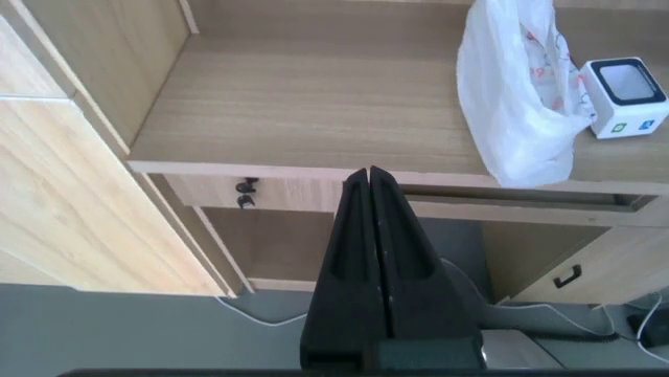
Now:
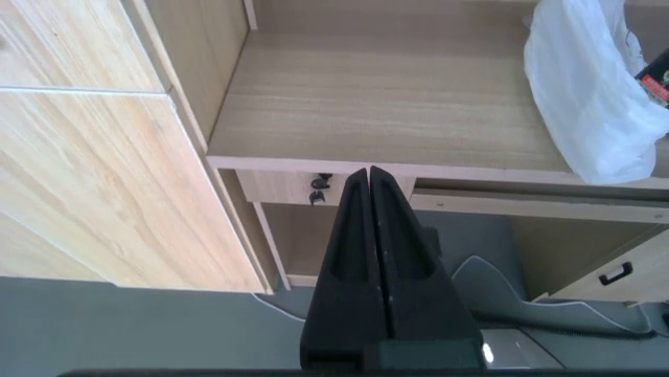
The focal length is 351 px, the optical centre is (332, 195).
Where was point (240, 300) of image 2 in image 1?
[204, 303]
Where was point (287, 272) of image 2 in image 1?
[248, 276]
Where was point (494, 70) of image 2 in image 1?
[430, 73]
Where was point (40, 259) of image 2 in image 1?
out of view
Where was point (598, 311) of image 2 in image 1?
[563, 314]
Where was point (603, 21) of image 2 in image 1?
[517, 24]
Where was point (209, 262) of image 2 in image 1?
[161, 265]
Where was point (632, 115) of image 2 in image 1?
[529, 120]
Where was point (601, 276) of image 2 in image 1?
[555, 279]
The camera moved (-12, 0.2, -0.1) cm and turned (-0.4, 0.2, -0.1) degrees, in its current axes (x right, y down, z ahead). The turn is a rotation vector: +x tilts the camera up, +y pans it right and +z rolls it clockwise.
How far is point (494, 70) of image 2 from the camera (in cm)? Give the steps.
Same point in image 1: (430, 73)
Lens distortion: small
Corrected for the turn = (430, 73) rotated by (0.4, -0.2, 0.1) degrees = (429, 71)
Disparity in x = 429 − 494 = -65 px
Pixels from centre = 429 − 332 = 97 px
Depth = (focal length × move right − pixels from centre × move ahead) / disparity = (351 × (-12) − 97 × (-0.1)) / (-65) = (-4212 − (-9.7)) / (-65) = -4202.3 / (-65) = 64.7 cm
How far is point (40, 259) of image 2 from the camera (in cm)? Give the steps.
Same point in image 1: out of view, so can't triangulate
Depth ≈ 90.0 cm
